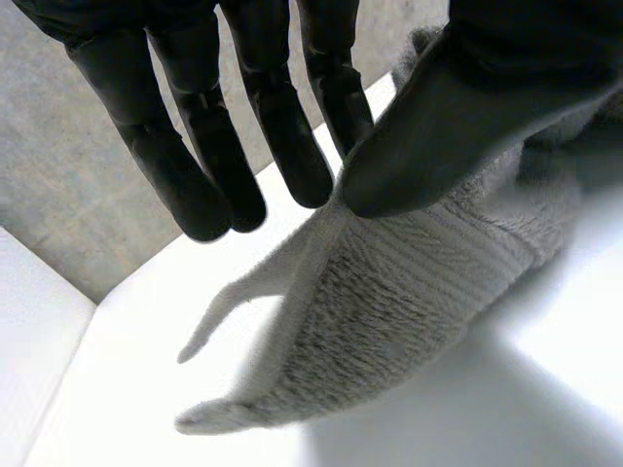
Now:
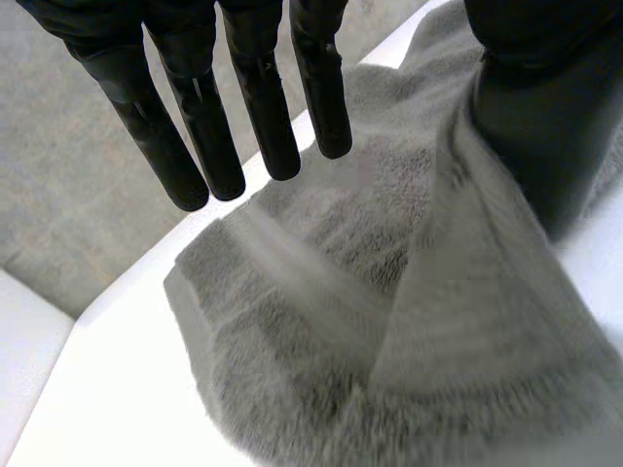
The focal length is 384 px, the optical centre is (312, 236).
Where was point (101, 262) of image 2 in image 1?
[125, 250]
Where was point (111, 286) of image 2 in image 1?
[133, 275]
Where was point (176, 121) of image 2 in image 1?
hidden
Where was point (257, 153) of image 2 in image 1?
hidden
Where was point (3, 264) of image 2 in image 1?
[32, 245]
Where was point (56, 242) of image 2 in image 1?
[84, 228]
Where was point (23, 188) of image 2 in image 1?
[56, 173]
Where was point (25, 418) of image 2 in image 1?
[49, 402]
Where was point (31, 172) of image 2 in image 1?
[65, 159]
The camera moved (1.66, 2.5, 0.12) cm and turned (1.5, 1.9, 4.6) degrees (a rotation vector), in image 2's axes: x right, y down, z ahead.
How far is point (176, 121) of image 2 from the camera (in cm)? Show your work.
In image 1: hidden, so can't triangulate
Depth ~ 64.8 cm
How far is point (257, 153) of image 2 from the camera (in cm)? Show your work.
In image 1: hidden, so can't triangulate
Depth ~ 70.3 cm
